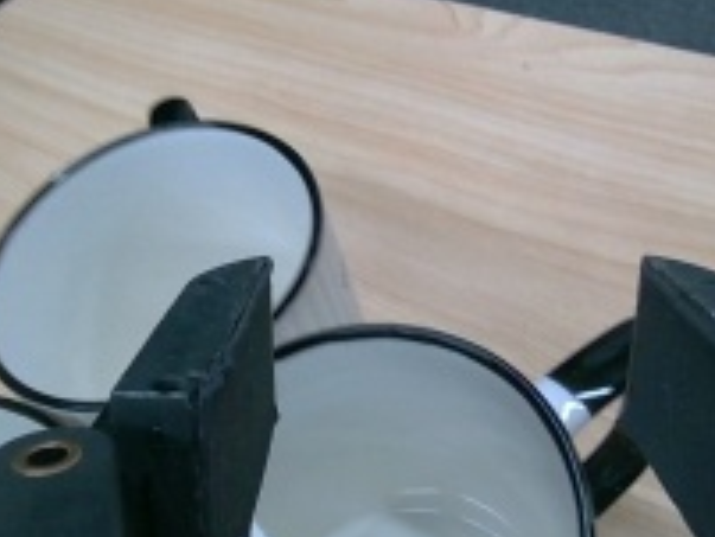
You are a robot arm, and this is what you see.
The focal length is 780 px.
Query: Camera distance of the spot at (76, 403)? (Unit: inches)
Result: 6.4 in
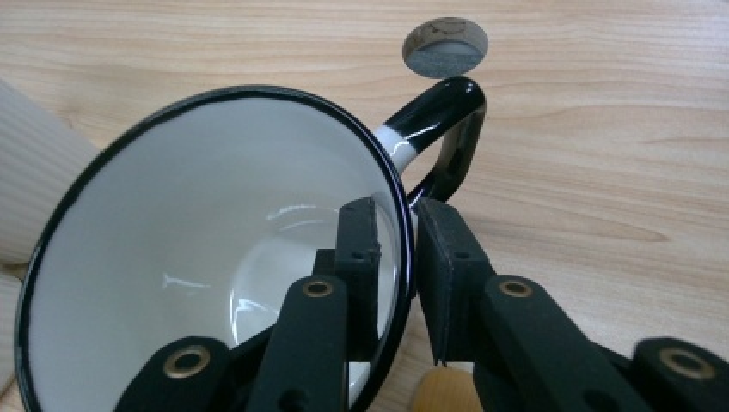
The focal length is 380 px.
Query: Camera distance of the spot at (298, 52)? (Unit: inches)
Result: 9.6 in
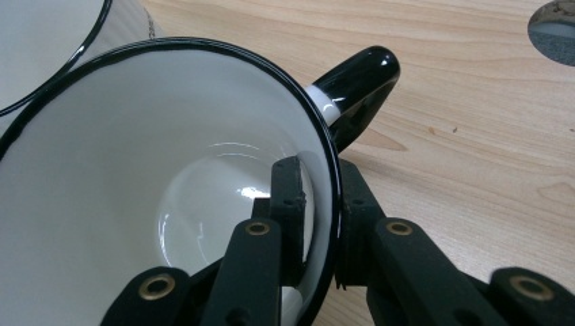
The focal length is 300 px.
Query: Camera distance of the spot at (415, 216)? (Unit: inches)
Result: 5.9 in
